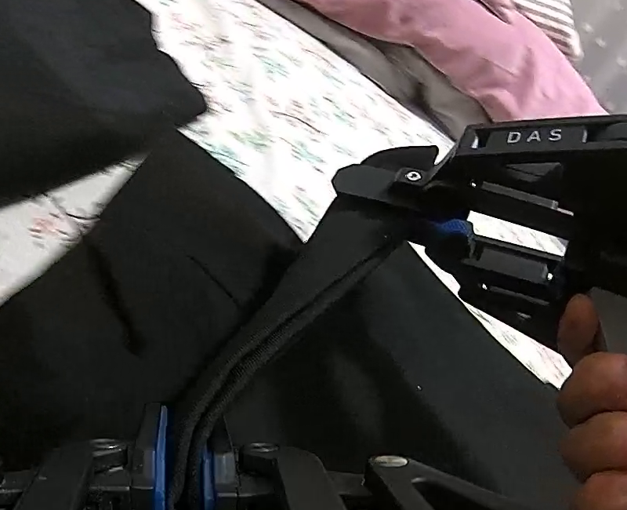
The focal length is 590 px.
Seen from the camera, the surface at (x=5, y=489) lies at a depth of 83 mm.
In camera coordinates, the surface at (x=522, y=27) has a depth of 742 mm.
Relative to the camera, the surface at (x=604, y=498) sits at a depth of 166 mm.
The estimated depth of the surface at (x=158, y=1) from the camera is 463 mm.
